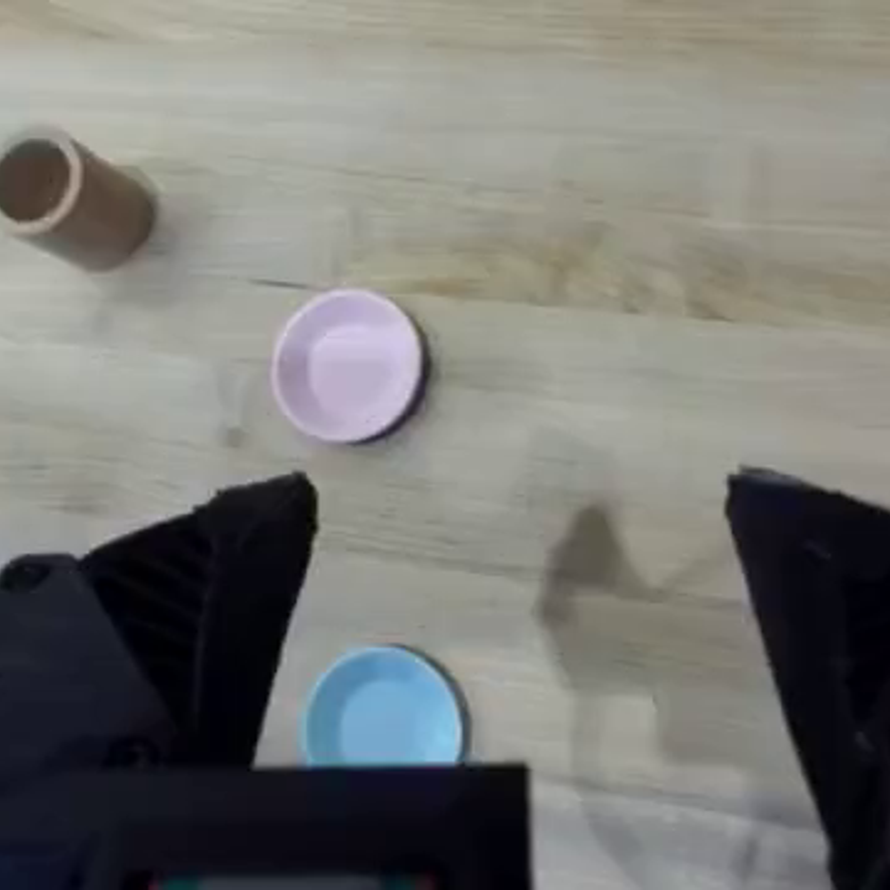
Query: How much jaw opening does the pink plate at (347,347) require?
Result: I'd say 0.079 meters.
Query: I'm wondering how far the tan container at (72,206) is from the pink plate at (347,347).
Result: Around 0.151 meters.
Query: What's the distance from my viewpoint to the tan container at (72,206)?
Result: Roughly 0.450 meters from the viewpoint.
